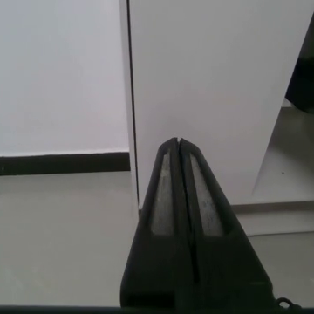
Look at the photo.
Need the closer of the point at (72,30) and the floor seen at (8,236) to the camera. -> The point at (72,30)
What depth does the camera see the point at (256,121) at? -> Around 49.9 cm
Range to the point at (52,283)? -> Around 66.1 cm
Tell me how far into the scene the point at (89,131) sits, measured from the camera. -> Around 82.2 cm
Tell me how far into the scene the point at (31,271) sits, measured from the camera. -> Around 67.9 cm
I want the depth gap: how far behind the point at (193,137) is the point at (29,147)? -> Around 34.1 cm
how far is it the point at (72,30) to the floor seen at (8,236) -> Around 54.3 cm
